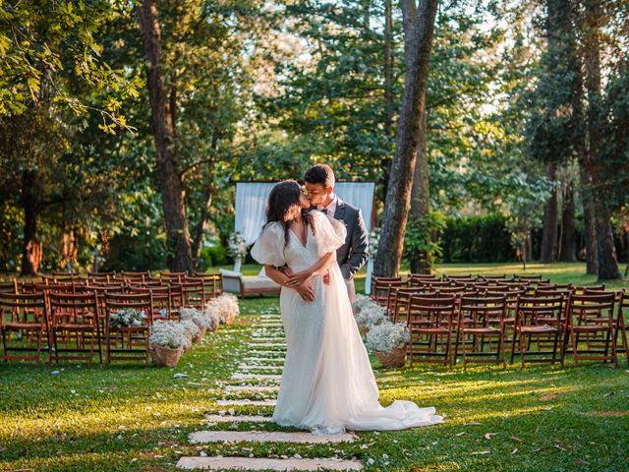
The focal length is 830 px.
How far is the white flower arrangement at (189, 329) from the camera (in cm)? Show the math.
Edges: (184, 319), (198, 340)
Actual span: about 33.8 cm
Span in pixels = sqrt((198 - 184)^2 + (340 - 319)^2) = 25 px
Distance from the camera = focal length * actual span / span in pixels = 830 * 33.8 / 25 = 1122.2 cm
